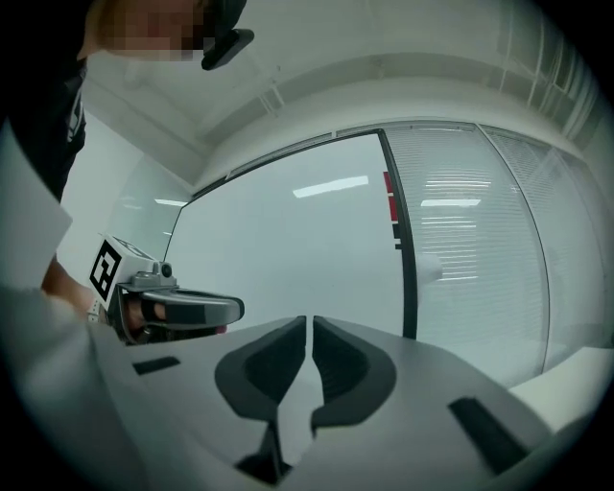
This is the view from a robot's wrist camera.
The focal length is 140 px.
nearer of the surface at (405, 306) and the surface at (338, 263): the surface at (405, 306)
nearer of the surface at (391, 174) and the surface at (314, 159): the surface at (391, 174)
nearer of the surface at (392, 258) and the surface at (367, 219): the surface at (392, 258)
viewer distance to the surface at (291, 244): 313mm
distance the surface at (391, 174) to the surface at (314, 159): 214mm
